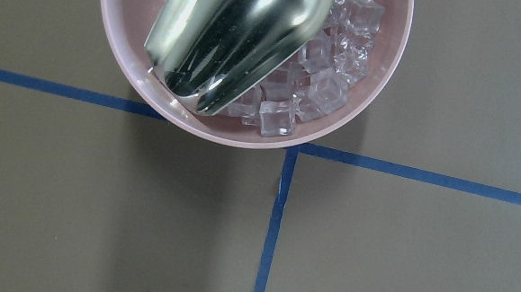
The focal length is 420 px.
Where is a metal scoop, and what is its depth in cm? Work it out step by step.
Location: (243, 22)
Opposite edges: (145, 41), (306, 41)
Span in pixels = 306 - 145 = 161 px
Real span ~ 11.2 cm
Depth = focal length * real span / span in pixels = 420 * 11.2 / 161 = 29.2 cm
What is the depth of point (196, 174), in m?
0.359
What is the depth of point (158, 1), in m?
0.311
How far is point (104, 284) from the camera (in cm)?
35.6
